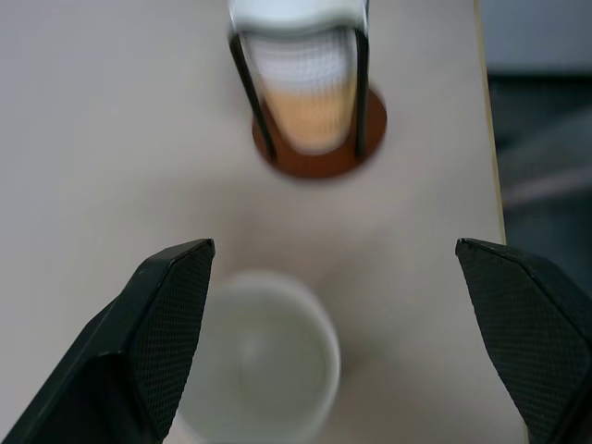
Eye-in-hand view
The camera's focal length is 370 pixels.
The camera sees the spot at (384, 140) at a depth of 269 mm.
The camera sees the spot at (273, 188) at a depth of 271 mm.
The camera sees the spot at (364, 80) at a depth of 212 mm.
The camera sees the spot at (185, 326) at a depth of 80 mm.
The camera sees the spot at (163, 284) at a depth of 70 mm.
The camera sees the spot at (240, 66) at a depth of 204 mm.
